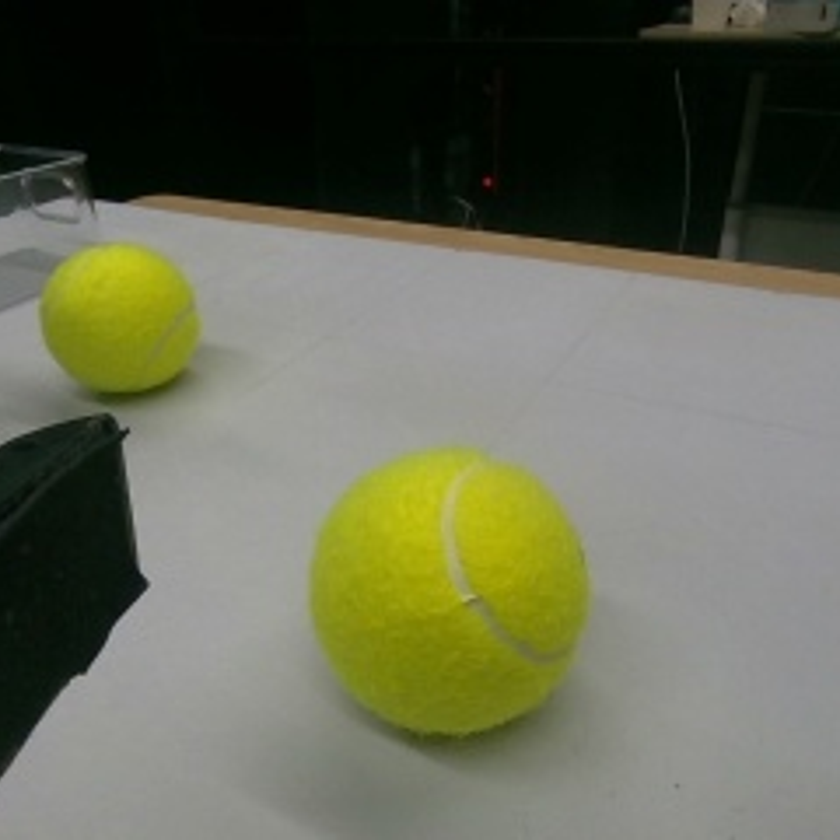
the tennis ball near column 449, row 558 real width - 6.0cm
